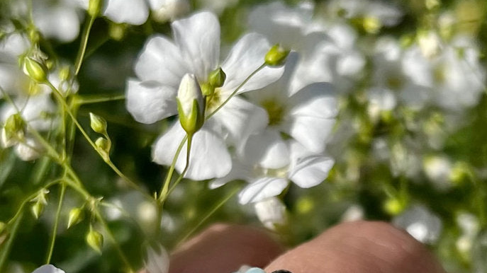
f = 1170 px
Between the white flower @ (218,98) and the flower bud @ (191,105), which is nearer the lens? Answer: the flower bud
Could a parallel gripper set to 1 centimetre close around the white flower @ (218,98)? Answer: no
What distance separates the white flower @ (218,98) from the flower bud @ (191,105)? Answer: 1.0 inches
